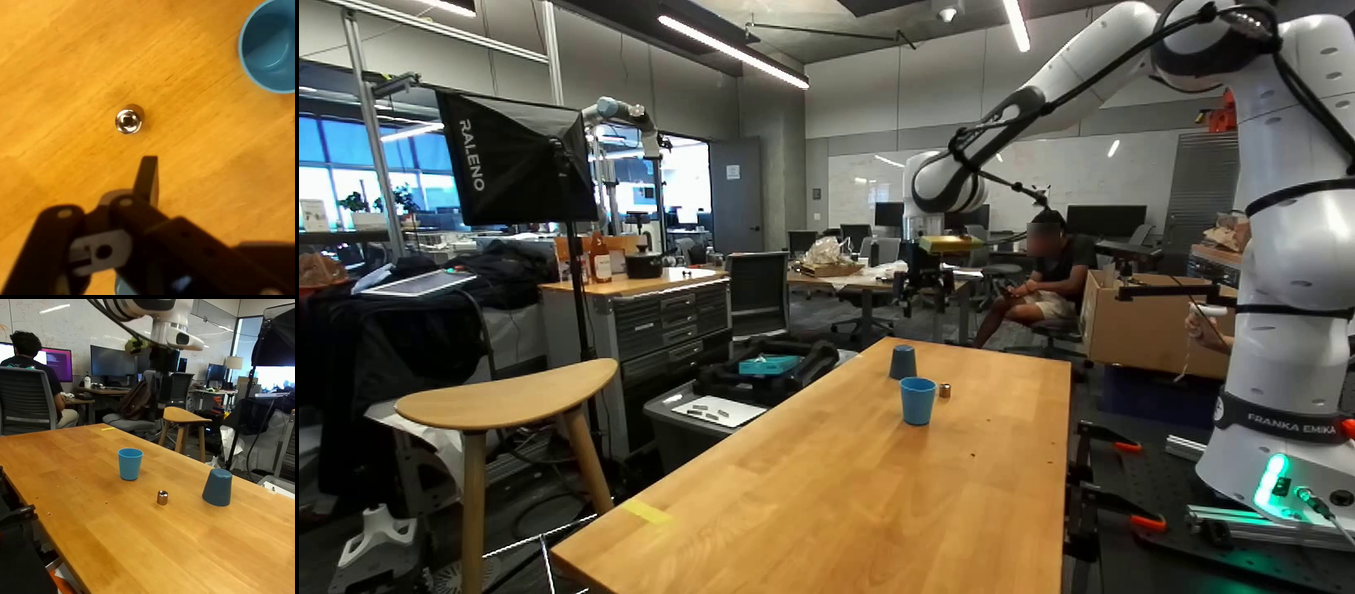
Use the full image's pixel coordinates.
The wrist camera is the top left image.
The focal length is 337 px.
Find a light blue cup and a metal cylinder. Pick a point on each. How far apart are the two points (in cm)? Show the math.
Light blue cup: at (286, 44), depth ≈ 34.7 cm
Metal cylinder: at (128, 121), depth ≈ 35.5 cm
Offset across the image ≈ 18.2 cm
Depth offset = 35.5 − 34.7 = 0.8 cm
Total distance = √(offset across the image² + depth offset²) = √(18.2² + 0.8²) = 18.2 cm
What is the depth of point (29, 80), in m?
0.36
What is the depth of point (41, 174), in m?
0.39
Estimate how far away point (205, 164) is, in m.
0.38
